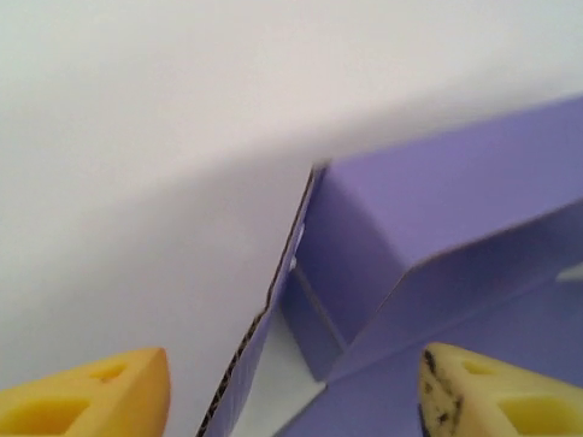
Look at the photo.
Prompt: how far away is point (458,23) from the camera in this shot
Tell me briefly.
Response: 339 mm, roughly.

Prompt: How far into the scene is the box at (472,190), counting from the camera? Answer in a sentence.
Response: Its depth is about 141 mm.

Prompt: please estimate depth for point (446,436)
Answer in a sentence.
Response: It's roughly 78 mm from the lens.

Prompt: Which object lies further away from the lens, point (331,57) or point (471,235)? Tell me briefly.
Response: point (331,57)

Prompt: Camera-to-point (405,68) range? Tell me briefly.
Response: Around 306 mm.

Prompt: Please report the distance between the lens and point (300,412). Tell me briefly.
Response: Roughly 196 mm.

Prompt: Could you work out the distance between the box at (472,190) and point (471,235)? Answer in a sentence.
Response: I get 16 mm.

